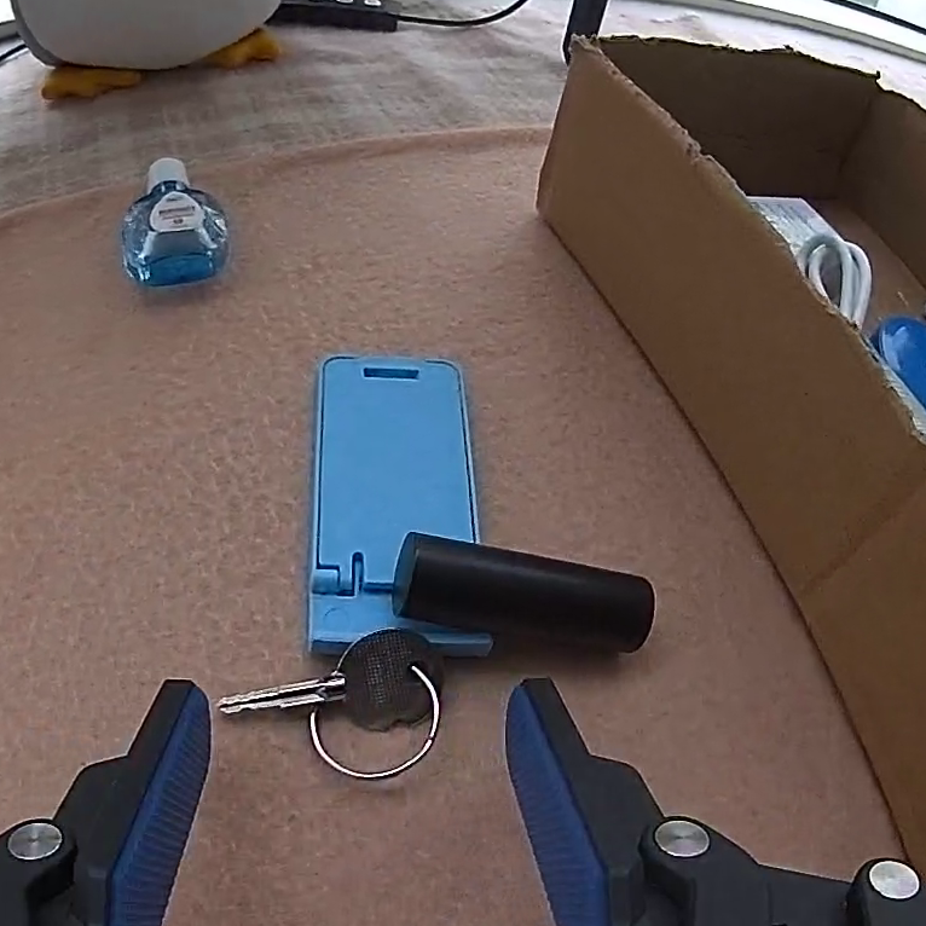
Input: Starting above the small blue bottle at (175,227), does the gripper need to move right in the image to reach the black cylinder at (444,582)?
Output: yes
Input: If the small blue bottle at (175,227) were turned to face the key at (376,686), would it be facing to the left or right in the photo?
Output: right
